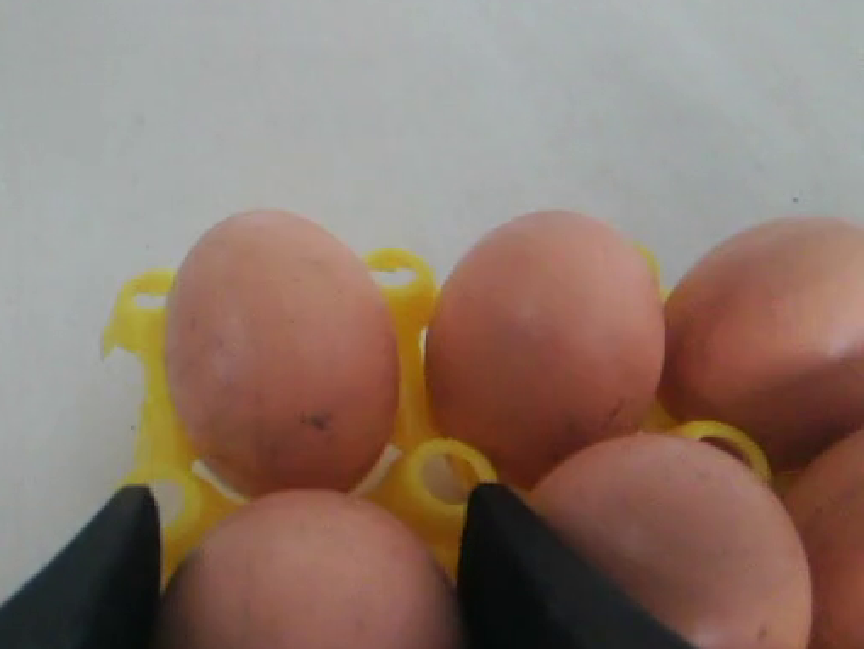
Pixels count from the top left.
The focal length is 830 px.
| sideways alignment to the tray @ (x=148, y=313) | Left by 33 mm. |
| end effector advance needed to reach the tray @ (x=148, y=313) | 60 mm. |
